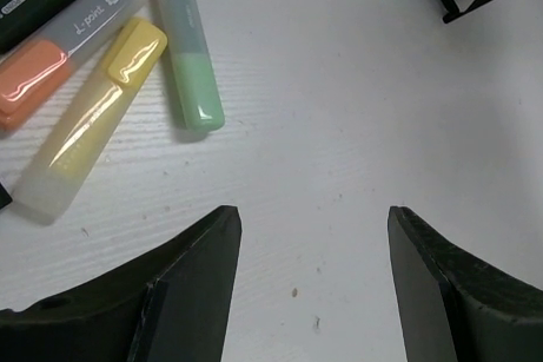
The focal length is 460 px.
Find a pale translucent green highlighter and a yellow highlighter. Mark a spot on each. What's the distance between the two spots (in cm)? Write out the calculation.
Pale translucent green highlighter: at (194, 81), depth ≈ 26.7 cm
Yellow highlighter: at (51, 181), depth ≈ 21.8 cm
Gap across the image ≈ 7.8 cm
Depth gap = 26.7 - 21.8 = 4.9 cm
Distance = sqrt(gap across the image^2 + depth gap^2) = sqrt(7.8^2 + 4.9^2) = 9.2 cm
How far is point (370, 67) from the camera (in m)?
0.392
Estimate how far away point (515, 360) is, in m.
0.052
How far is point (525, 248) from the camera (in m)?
0.499
